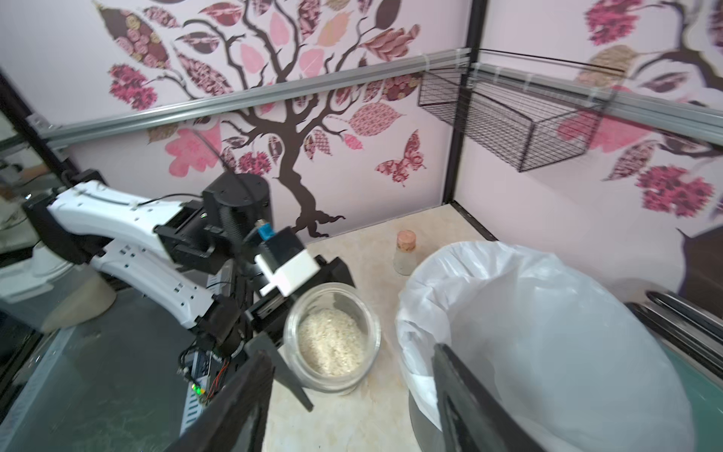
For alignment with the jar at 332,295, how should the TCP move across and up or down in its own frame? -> Left: 19 mm / down: 67 mm
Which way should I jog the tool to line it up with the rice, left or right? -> Left
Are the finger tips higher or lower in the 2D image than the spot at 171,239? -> Lower
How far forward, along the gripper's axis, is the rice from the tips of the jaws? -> 82 mm
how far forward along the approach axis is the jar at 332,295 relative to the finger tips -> 106 mm
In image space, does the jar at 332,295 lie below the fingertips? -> No
